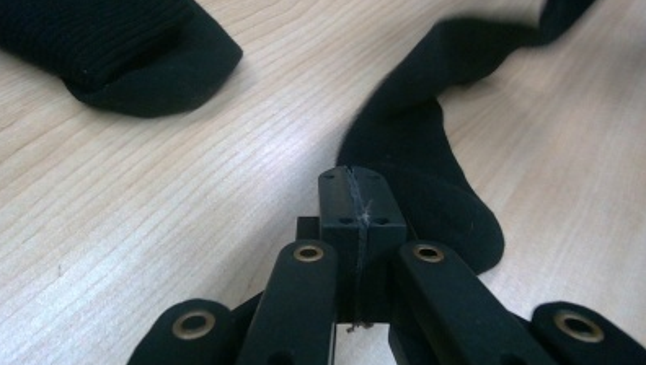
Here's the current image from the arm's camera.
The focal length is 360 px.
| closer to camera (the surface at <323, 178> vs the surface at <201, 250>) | surface at <323, 178> |
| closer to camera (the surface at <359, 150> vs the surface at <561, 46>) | surface at <359, 150> |
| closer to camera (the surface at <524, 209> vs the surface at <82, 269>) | surface at <82, 269> |
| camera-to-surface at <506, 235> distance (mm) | 156 |
